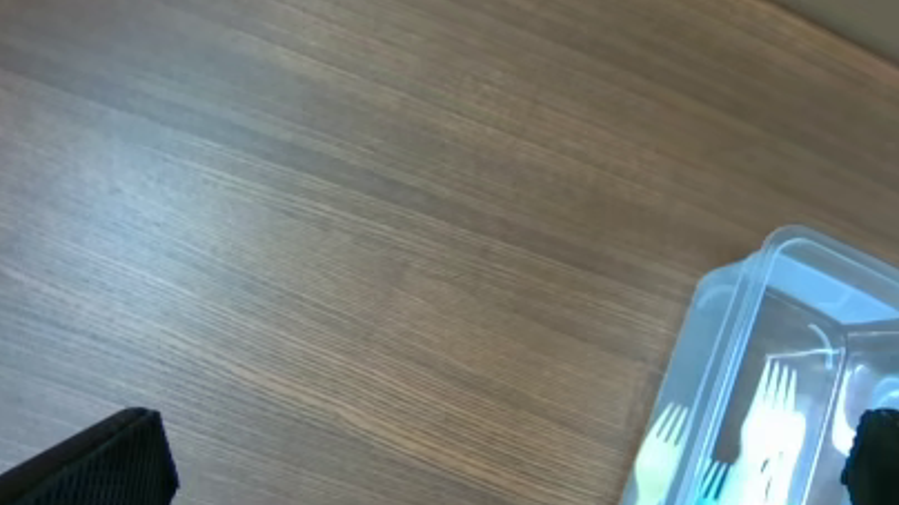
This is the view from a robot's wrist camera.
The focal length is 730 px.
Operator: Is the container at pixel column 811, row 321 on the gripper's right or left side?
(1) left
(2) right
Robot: 2
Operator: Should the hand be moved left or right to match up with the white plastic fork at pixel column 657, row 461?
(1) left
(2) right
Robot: 2
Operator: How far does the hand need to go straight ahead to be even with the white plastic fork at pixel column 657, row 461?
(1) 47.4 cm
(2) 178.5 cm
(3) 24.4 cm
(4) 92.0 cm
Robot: 3
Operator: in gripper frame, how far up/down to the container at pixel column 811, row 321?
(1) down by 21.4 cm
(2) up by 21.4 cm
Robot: 1
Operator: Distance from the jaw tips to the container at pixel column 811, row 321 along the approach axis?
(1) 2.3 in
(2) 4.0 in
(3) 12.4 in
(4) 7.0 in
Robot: 3
